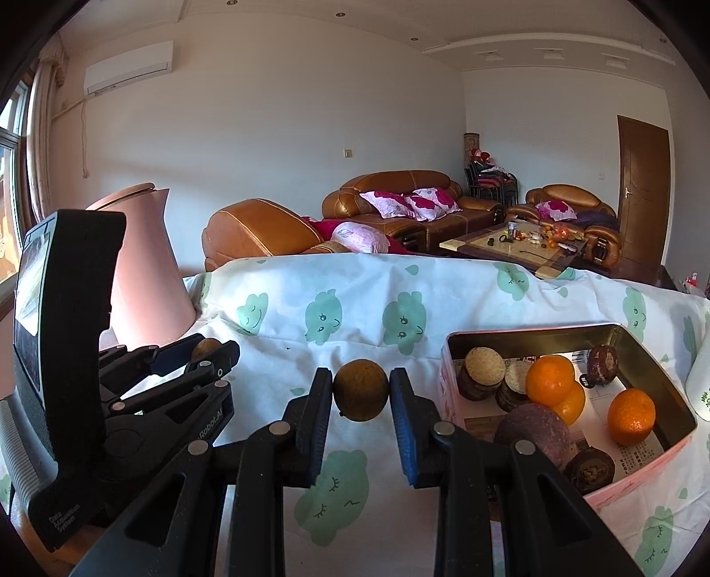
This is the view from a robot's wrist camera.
does the open pink tin near (448,355) sit further than 0.076 m away from the lens
(A) No
(B) Yes
(B) Yes
Say the depth of the point at (583,279).
(A) 0.423 m
(B) 0.785 m
(C) 0.228 m
(D) 1.459 m
(C) 0.228 m
What's the z-distance of the dark purple fruit near (537,428) from the camera?
(A) 0.113 m
(B) 0.051 m
(A) 0.113 m
What's the depth of the cluttered coffee table near (515,244) in this frame?
(A) 6.420 m
(B) 3.126 m
(C) 0.741 m
(D) 1.522 m
(D) 1.522 m
